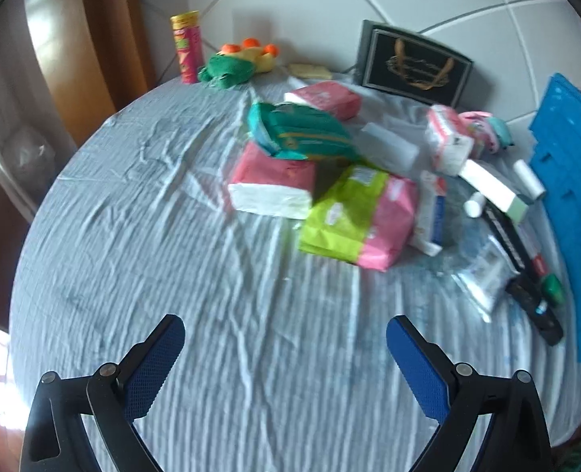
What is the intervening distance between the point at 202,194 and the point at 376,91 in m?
0.470

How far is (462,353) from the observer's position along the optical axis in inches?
7.71

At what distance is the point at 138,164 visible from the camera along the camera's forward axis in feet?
1.101

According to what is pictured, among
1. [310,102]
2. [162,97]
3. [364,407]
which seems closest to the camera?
[364,407]

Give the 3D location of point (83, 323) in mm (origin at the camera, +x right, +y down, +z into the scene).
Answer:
(-239, 98, 197)

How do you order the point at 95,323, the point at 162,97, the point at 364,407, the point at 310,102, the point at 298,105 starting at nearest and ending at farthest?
the point at 364,407
the point at 95,323
the point at 298,105
the point at 310,102
the point at 162,97

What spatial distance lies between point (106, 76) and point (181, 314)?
0.723 meters

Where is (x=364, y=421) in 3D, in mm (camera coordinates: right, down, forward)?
(66, 163, 166)

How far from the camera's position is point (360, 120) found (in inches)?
16.10

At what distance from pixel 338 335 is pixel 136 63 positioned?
2.579 ft

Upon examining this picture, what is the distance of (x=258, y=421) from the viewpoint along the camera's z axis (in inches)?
6.54

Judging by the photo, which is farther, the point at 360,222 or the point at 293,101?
the point at 293,101

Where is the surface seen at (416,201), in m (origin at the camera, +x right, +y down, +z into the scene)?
(0.155, -0.043, 0.275)

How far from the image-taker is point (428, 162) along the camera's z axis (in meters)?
0.357

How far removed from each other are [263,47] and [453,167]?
497mm

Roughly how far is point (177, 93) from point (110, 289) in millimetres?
483

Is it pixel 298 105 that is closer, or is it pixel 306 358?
pixel 306 358

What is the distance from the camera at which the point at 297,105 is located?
281 millimetres

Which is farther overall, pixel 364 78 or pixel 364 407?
pixel 364 78

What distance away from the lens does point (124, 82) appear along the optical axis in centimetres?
50.6

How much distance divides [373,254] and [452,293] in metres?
0.117

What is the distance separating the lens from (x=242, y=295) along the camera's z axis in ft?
0.756

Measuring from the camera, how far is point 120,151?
359 mm
